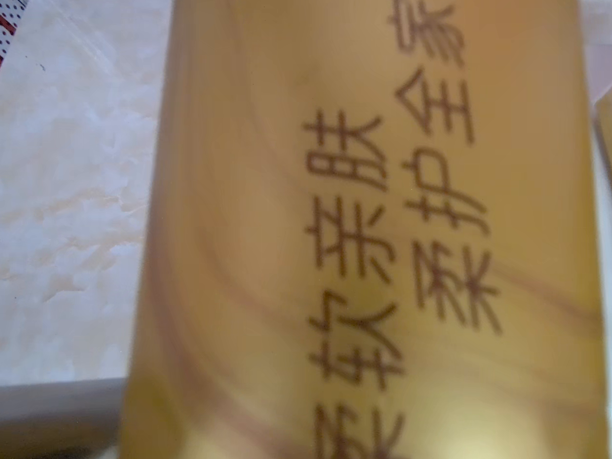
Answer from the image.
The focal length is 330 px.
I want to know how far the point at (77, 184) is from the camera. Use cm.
26.7 cm.
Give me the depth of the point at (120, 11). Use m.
0.315 m.
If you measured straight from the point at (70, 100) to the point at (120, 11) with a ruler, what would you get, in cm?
8.5 cm.
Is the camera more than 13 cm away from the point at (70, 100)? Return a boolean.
True
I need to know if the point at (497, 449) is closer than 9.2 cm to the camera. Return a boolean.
True
